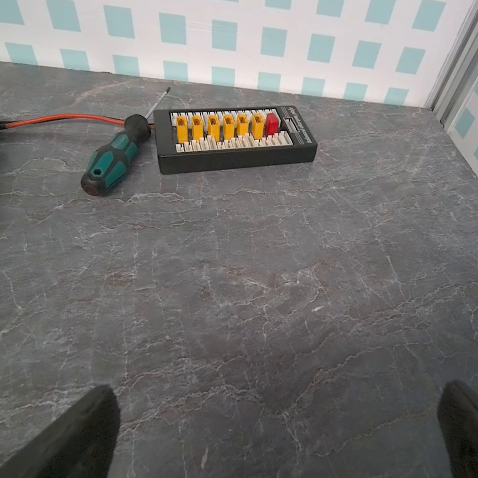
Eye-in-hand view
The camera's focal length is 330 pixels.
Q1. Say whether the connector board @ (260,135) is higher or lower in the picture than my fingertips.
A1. In the picture, the connector board @ (260,135) appears higher than the fingertips.

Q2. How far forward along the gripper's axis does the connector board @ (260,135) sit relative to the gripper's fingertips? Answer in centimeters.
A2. Something like 25.5 cm.

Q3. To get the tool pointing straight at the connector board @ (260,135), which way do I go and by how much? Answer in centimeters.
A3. 1.5 cm left and 1.9 cm up should do it.

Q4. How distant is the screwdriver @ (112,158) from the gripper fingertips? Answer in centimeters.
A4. roughly 22.3 cm

